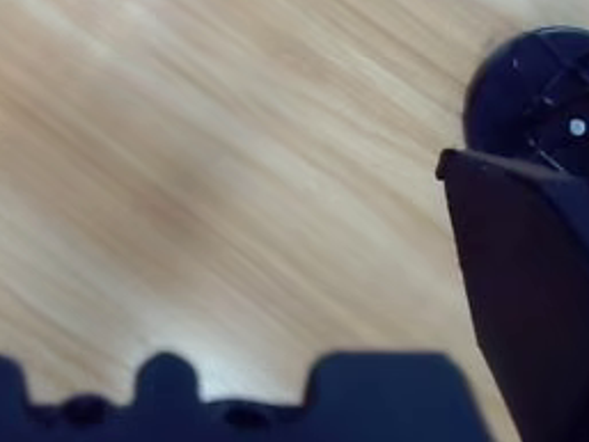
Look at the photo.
Prompt: The point at (x=356, y=239) — depth?
(a) 98 mm
(b) 352 mm
(c) 186 mm
Response: (b) 352 mm

Prompt: How far off is the point at (x=283, y=44) from whoever took this picture?
(a) 736 mm
(b) 355 mm
Response: (b) 355 mm

Prompt: When you look at this photo, can you tell me which of the two, the point at (x=493, y=335) or the point at (x=63, y=312), is positioned farther away from the camera that took it?
(a) the point at (x=63, y=312)
(b) the point at (x=493, y=335)
Response: (a) the point at (x=63, y=312)

Prompt: distance camera the point at (x=97, y=136)
(a) 1087 mm
(b) 325 mm
(c) 594 mm
Response: (b) 325 mm

Prompt: camera to the point at (x=44, y=33) distance pls
(a) 324 mm
(b) 483 mm
Response: (a) 324 mm

Prompt: Report the point-to-point distance between the point at (x=356, y=239) and the point at (x=97, y=136).
(a) 447 mm
(b) 249 mm
(c) 800 mm
(d) 139 mm
Response: (d) 139 mm

Prompt: How far is the point at (x=46, y=124) from me, looking through this camera?
(a) 479 mm
(b) 319 mm
Response: (b) 319 mm

Prompt: What is the direct line distance between the point at (x=63, y=312) and the point at (x=493, y=335)?
(a) 114 mm
(b) 360 mm
(c) 246 mm
(d) 168 mm
Response: (c) 246 mm

